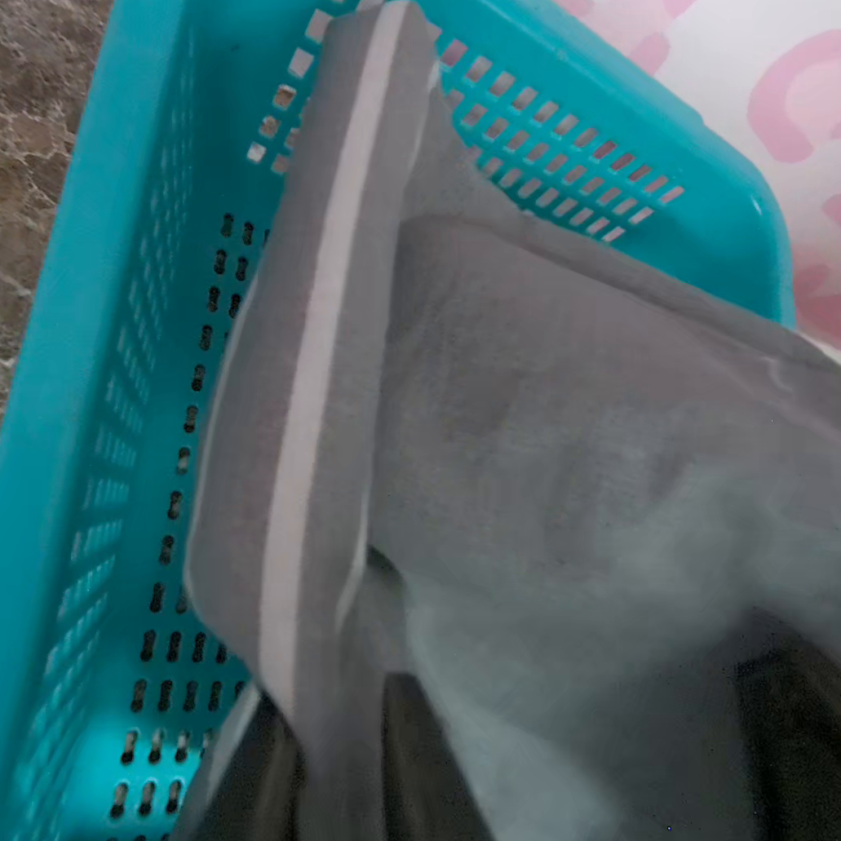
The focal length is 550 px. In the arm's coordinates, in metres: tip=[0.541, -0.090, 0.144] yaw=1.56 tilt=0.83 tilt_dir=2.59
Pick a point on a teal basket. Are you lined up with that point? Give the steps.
Teal basket: pixel (97, 419)
Where the gripper would land if lowered vertically: (193, 614)
Offset right in the image ≈ -0.042 m
Offset up in the image ≈ 0.046 m
Image right, in the arm's axes = (cos(yaw), sin(yaw)) = (cos(1.56), sin(1.56)) = (0.011, 1.000)
Image up, in the arm's axes = (-sin(yaw), cos(yaw)) = (-1.000, 0.011)
Move = offset right × image right + offset up × image up = -0.042 × (0.011, 1.000) + 0.046 × (-1.000, 0.011) = (-0.046, -0.041) m
Goal = tip + move = (0.541, -0.090) + (-0.046, -0.041) = (0.495, -0.131) m
Length of the move = √((-0.046)² + (-0.041)²) = 0.062 m
Lined up (within 0.02 m)? 0.062 ≥ 0.02, so no
